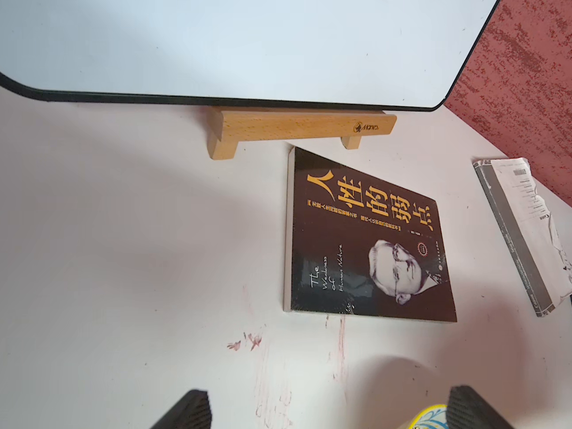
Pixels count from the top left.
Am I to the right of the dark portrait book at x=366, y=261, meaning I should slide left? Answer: No
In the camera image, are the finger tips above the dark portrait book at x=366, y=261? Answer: No
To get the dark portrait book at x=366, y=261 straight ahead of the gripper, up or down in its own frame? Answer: down
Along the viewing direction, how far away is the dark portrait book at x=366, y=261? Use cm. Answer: 29
